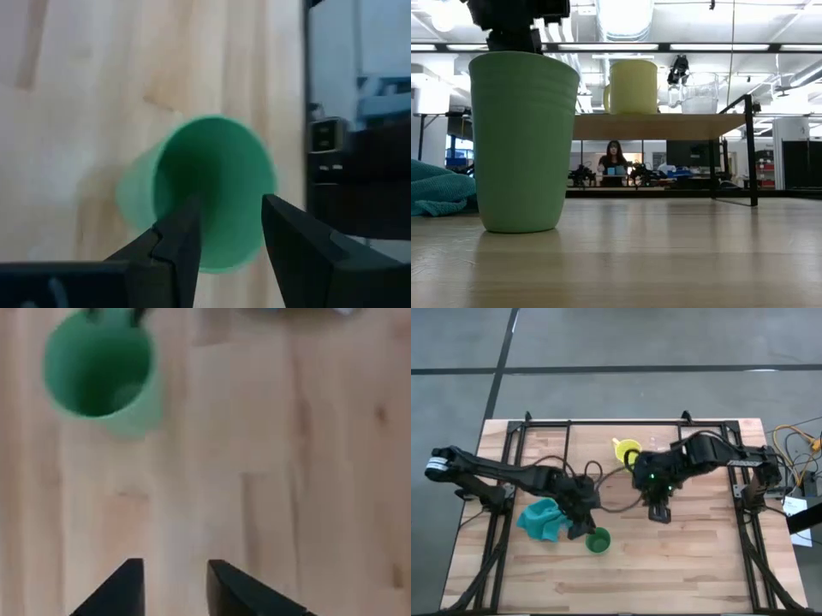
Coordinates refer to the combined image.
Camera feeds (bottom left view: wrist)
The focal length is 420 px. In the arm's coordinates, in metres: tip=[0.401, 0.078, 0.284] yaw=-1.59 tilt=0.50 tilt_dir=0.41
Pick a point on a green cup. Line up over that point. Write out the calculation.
Green cup: at (100, 370)
Spot straight below the gripper: (227, 554)
Offset right in the picture ≈ -0.108 m
Offset up in the picture ≈ 0.167 m
Picture right, in the arm's axes = (cos(yaw), sin(yaw)) = (cos(-1.59), sin(-1.59)) = (-0.019, -1.000)
Picture up, in the arm's axes = (-sin(yaw), cos(yaw)) = (1.000, -0.019)
Move = offset right · picture right + offset up · picture up = -0.108 · (-0.019, -1.000) + 0.167 · (1.000, -0.019) = (0.169, 0.105) m
Target = tip + move = (0.401, 0.078) + (0.169, 0.105) = (0.570, 0.183) m
Distance to move = √(0.169² + 0.105²) = 0.199 m
Lined up before the move (within 0.02 m)? 0.199 ≥ 0.02, so no
